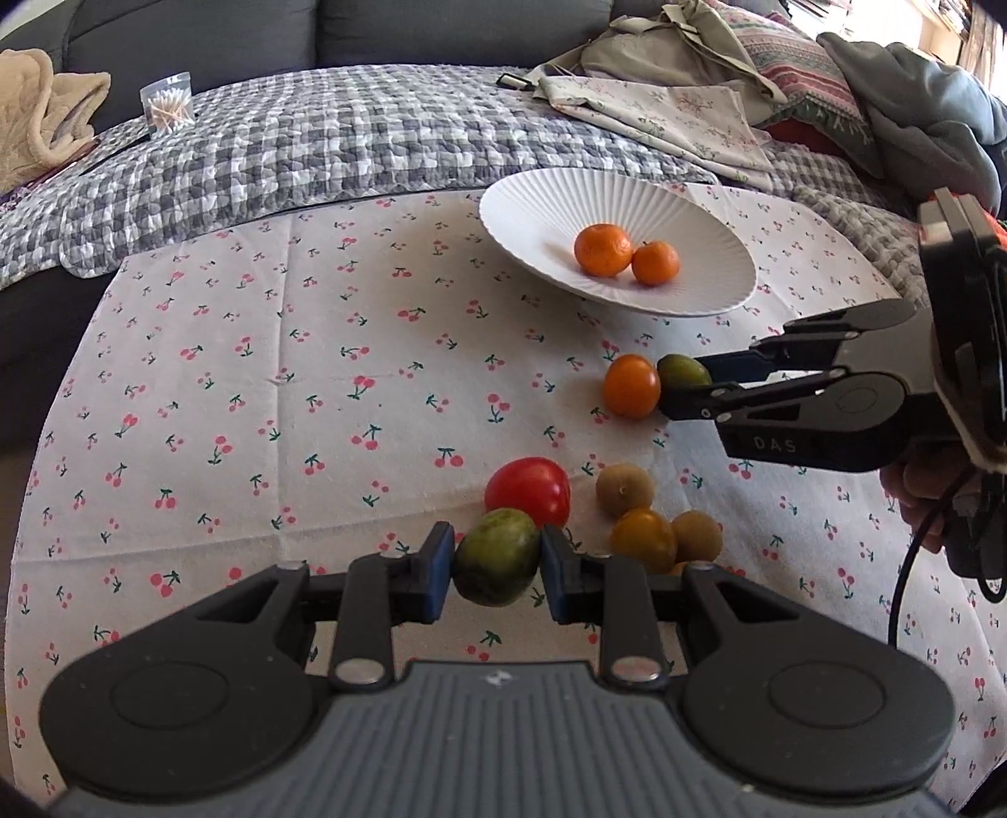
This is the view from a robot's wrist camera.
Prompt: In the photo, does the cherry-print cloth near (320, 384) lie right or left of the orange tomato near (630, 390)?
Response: Left

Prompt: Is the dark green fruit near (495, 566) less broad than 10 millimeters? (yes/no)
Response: No

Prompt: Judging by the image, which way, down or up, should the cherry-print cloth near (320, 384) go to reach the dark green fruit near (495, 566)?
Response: Down

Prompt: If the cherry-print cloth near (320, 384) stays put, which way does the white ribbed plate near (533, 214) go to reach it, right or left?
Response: Left

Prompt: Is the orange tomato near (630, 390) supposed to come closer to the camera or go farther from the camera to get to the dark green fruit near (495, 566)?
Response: Closer

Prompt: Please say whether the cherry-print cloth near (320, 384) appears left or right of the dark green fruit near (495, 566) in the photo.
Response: Left

